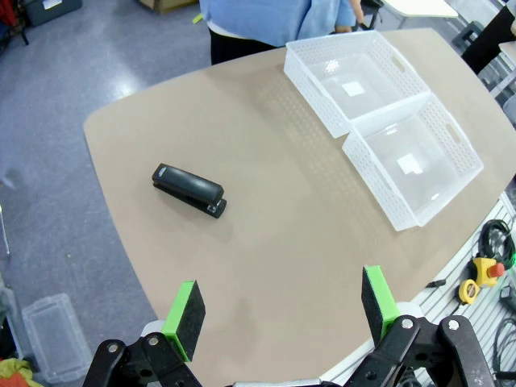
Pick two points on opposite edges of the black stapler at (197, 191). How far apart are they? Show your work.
Real size ≈ 12.1 cm
Opposite edges: (155, 170), (225, 205)
Apparent size = √((225 - 155)² + (205 - 170)²) = 78 px
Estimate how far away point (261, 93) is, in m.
0.559
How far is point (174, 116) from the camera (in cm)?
50.8
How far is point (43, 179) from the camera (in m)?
1.321
